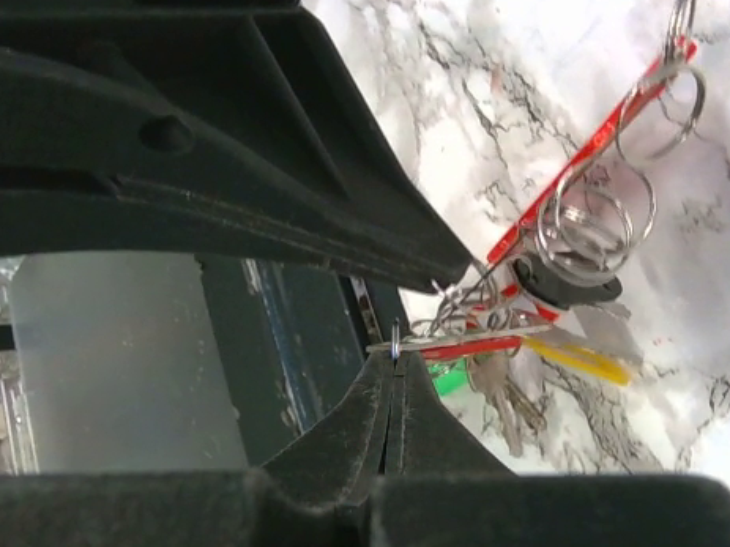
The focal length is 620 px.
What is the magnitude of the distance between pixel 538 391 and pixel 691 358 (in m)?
0.064

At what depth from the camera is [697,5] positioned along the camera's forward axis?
0.670 feet

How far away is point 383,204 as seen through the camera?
0.154 meters

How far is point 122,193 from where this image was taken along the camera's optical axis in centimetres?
12.6

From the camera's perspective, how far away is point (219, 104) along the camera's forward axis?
144 millimetres

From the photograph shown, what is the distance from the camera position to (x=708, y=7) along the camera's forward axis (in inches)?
7.94

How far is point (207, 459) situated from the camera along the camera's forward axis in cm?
43.3

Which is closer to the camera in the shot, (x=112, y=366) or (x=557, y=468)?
(x=557, y=468)

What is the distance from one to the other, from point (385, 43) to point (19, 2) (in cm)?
22.7

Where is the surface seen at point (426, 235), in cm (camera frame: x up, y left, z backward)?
(0.9, -1.6, -15.5)

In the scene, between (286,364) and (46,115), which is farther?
(286,364)

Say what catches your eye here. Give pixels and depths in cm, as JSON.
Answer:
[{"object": "yellow tag", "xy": [585, 361], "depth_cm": 22.3}]

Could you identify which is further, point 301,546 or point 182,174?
point 182,174

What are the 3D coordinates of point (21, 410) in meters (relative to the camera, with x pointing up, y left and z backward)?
(-0.150, 0.374, -0.707)

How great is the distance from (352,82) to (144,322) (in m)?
0.379

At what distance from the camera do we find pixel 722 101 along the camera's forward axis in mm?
199

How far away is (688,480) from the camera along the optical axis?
0.106 feet

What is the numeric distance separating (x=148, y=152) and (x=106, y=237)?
0.96 inches
